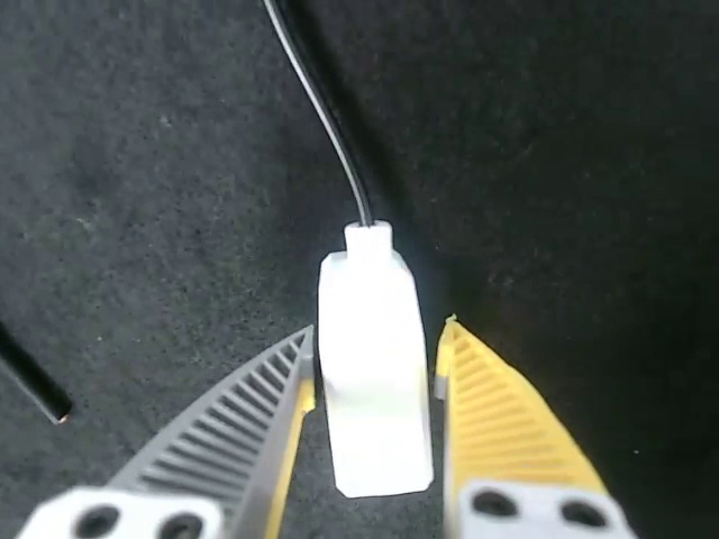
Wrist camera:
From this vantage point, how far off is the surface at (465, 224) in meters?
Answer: 0.119 meters.
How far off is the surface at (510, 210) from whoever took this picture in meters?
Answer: 0.117 meters.
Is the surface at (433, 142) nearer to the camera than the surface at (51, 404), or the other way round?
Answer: The surface at (433, 142).
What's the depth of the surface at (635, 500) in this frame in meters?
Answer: 0.137 meters.
